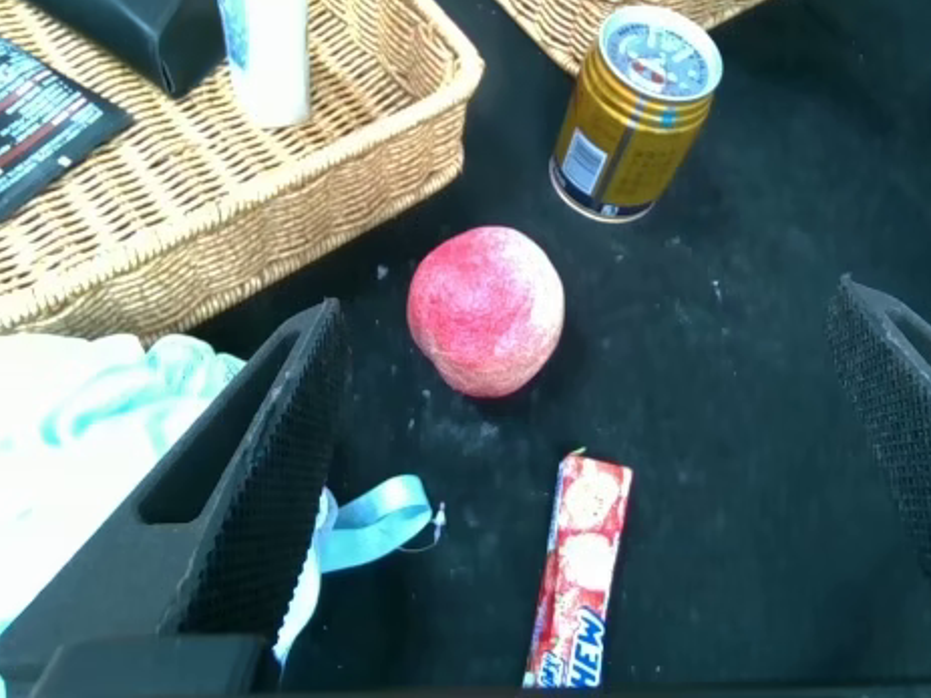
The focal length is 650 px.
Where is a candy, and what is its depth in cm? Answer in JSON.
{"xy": [594, 483], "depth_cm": 27.7}
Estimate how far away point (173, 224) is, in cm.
23.5
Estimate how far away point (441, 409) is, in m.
0.296
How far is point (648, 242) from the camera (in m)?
0.361
